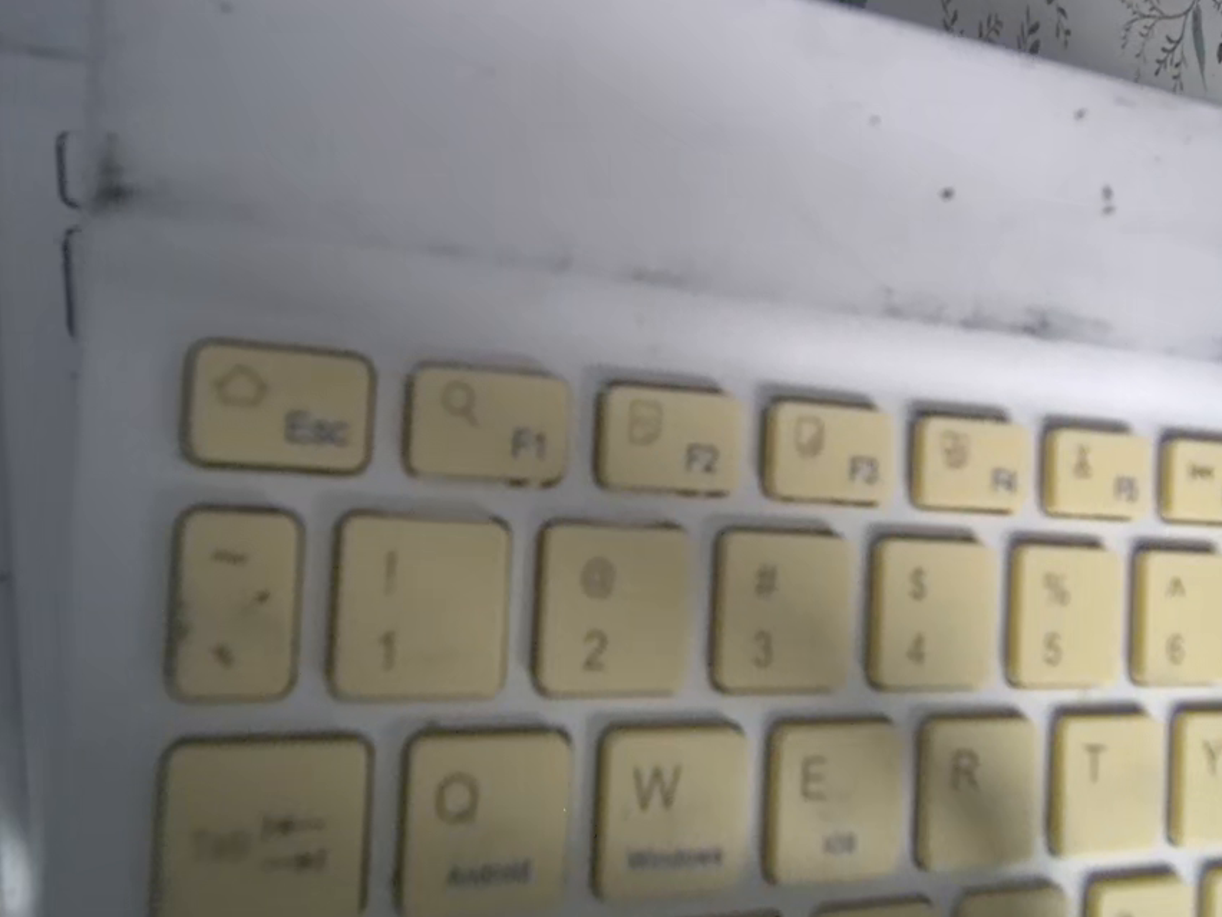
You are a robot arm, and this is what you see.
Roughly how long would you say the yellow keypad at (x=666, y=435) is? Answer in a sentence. The longest visible dimension of the yellow keypad at (x=666, y=435) is 1.3 centimetres.
